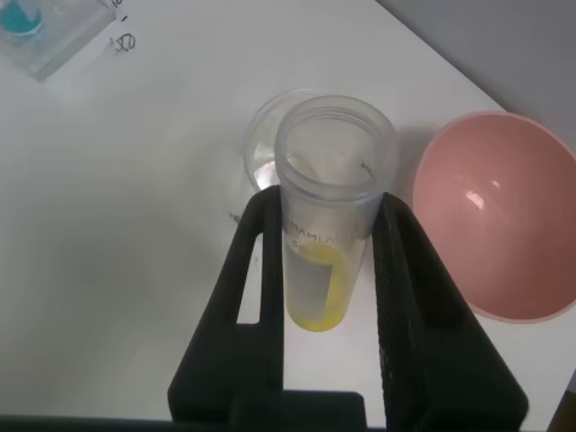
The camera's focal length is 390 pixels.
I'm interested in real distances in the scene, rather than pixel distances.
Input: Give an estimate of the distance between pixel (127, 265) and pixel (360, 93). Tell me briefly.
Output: It comes to 24.0 cm.
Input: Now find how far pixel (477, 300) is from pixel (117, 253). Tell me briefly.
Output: The distance is about 26.7 cm.
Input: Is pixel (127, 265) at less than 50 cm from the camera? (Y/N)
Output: Y.
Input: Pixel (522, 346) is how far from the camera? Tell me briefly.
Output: Maybe 32.6 cm.
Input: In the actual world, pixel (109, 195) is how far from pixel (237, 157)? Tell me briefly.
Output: Estimated: 9.9 cm.
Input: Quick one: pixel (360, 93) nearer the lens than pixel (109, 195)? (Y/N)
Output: N.
